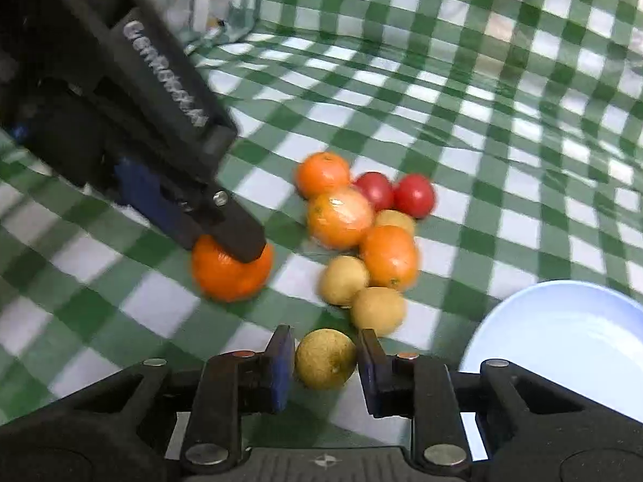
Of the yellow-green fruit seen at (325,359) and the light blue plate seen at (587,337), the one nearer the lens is the yellow-green fruit.
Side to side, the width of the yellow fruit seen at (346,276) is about 29 mm.
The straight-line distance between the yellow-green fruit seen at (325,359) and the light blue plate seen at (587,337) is 188 mm.
